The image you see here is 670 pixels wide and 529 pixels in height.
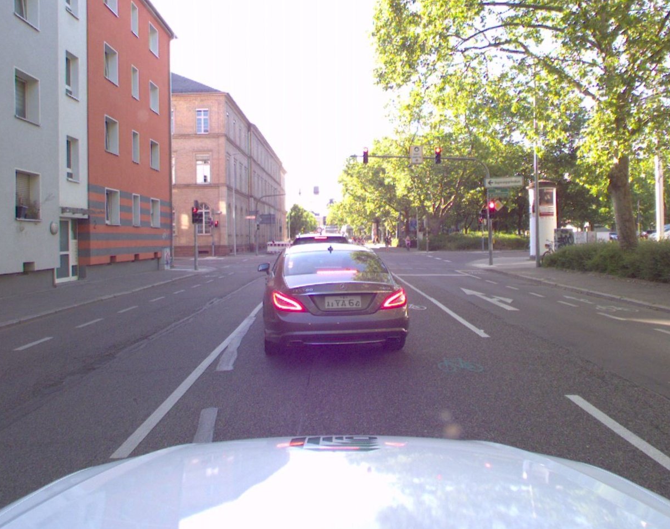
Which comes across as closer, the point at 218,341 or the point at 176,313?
the point at 218,341

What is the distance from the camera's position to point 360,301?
6.33 metres

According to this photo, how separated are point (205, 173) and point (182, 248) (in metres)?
9.20

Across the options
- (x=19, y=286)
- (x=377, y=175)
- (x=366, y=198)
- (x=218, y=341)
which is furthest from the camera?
(x=366, y=198)

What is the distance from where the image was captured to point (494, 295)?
542 inches

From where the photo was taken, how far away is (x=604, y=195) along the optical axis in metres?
21.0

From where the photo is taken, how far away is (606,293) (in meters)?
13.7

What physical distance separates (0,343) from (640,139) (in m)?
19.4

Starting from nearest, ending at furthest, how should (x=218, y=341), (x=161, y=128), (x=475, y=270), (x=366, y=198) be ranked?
(x=218, y=341), (x=475, y=270), (x=161, y=128), (x=366, y=198)

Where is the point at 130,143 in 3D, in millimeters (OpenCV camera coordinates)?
(-8701, -5107, 22284)

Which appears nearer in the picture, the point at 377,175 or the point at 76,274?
the point at 76,274

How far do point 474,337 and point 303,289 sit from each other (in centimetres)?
311

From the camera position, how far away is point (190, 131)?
4437 cm

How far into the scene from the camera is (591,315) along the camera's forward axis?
34.4ft

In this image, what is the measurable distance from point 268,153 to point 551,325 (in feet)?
216

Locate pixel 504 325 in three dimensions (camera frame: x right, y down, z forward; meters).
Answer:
(2.81, 0.99, 9.14)

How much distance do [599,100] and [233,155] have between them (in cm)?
3345

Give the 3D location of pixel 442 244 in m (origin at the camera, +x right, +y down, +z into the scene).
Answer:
(10.02, -1.96, 50.85)

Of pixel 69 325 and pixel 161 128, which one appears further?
pixel 161 128

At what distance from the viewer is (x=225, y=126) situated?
4466 cm

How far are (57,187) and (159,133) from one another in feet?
34.6

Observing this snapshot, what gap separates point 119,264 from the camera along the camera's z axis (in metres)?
21.6

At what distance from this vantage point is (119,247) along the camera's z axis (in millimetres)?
21148
